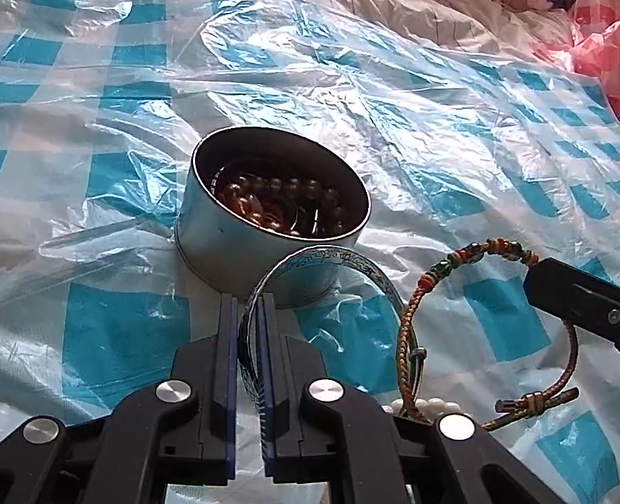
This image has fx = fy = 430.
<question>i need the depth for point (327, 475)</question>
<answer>7.4 cm</answer>
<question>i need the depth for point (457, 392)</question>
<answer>20.9 cm</answer>
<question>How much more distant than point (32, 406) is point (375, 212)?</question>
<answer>15.5 cm</answer>
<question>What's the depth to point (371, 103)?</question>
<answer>38.9 cm</answer>
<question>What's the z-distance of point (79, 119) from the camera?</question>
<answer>24.5 cm</answer>
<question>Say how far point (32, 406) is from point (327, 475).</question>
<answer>12.3 cm</answer>
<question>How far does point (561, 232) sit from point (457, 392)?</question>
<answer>19.7 cm</answer>
